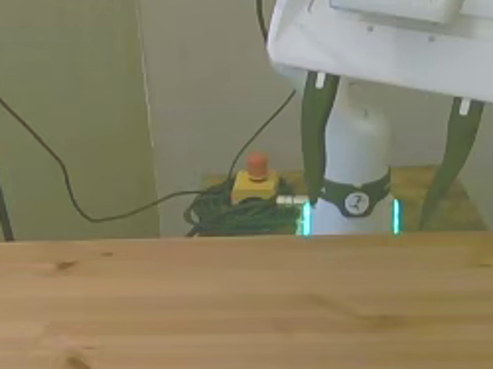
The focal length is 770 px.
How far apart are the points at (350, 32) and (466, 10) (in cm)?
8.1
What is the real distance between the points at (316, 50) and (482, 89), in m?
0.122
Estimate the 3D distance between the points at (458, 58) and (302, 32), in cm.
11.5
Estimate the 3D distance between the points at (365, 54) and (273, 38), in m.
0.072
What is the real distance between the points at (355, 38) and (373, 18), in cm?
1.8
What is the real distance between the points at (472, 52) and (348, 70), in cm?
8.7
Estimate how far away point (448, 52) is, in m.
0.532
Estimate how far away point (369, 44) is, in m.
0.551
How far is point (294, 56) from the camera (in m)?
0.574
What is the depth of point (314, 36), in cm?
56.5
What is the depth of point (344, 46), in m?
0.559
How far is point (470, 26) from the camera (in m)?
0.526
